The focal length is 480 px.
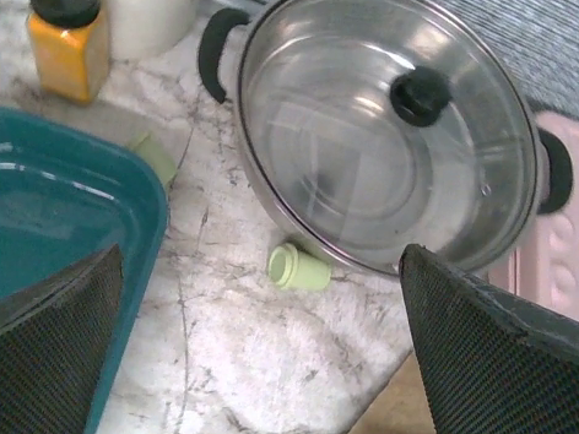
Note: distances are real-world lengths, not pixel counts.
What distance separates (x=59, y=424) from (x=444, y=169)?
437mm

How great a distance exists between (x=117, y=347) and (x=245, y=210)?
16.4 cm

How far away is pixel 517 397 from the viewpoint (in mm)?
83

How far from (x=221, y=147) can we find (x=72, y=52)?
0.14m

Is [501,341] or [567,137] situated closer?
[501,341]

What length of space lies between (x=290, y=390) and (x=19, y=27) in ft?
1.21

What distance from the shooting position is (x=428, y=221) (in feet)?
1.48

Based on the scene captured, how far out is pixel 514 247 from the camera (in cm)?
38.3

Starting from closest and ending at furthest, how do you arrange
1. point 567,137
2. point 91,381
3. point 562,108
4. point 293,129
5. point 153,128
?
point 91,381
point 153,128
point 293,129
point 567,137
point 562,108

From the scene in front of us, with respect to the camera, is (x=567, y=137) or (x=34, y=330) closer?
(x=34, y=330)

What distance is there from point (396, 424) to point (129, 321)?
215 mm

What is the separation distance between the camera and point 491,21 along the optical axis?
481 millimetres

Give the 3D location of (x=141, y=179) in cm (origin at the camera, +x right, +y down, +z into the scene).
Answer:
(-10.2, -2.6, 32.6)

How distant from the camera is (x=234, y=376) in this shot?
36.3 cm

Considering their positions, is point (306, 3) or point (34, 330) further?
point (306, 3)

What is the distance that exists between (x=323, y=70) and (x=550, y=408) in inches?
16.66

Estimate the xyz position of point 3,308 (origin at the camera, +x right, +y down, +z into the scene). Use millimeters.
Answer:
(-56, 18, 92)

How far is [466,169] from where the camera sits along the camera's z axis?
46.9 cm

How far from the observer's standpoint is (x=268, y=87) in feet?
1.37

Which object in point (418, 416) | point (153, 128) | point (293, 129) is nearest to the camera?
point (418, 416)

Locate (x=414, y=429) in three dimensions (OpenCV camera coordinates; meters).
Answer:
(0.092, 0.158, 0.366)

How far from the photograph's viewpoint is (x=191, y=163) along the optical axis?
15.87 inches

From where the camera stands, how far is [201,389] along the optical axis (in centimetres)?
35.3
